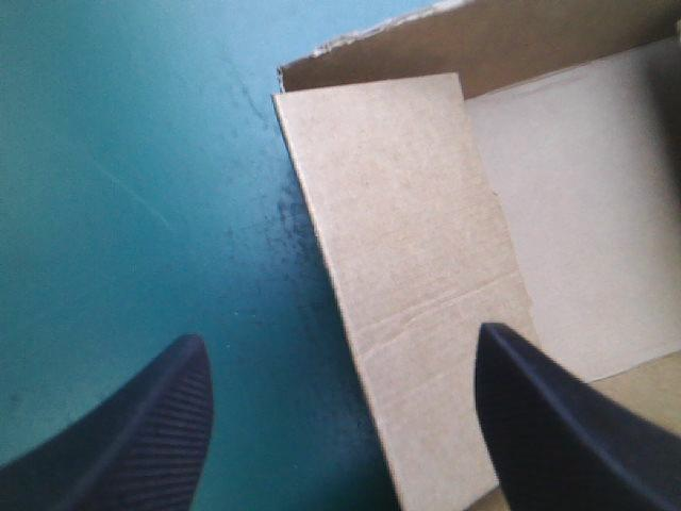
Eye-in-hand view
Query: What's the distance from my viewpoint to the spot at pixel <372, 147>? (Unit: mm)
Result: 197 millimeters
Query: Can you tell how far the spot at pixel <300, 322> is from the camera? (Unit: mm)
Result: 294 millimeters
Query: the depth at the spot at pixel <393, 114>? (Unit: mm)
Result: 207 millimeters
Query: In terms of depth, which comes first from the camera: the spot at pixel <162, 383> or the spot at pixel <204, 172>?
Result: The spot at pixel <162, 383>
Query: depth of the spot at pixel <218, 128>
(Unit: mm)
Result: 299 millimeters
Query: I'm wondering how far the spot at pixel <300, 322> is from the spot at pixel <372, 147>. (Unit: mm)
Result: 132 millimeters
